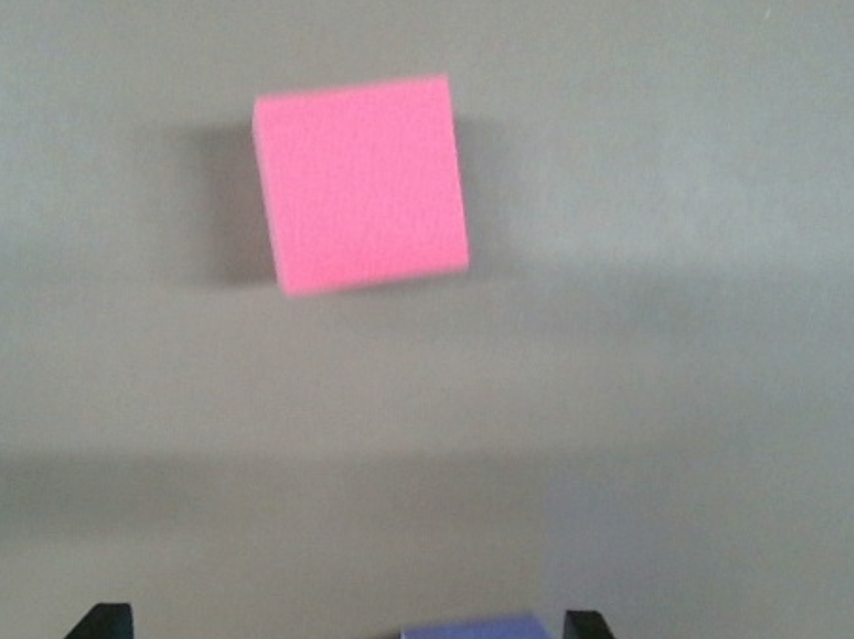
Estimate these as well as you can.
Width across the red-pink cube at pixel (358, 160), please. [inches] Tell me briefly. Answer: To grasp the red-pink cube at pixel (358, 160), the gripper must open about 2.4 inches.
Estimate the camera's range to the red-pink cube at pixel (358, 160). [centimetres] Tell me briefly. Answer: From the viewpoint of this photo, the red-pink cube at pixel (358, 160) is 22.2 centimetres away.
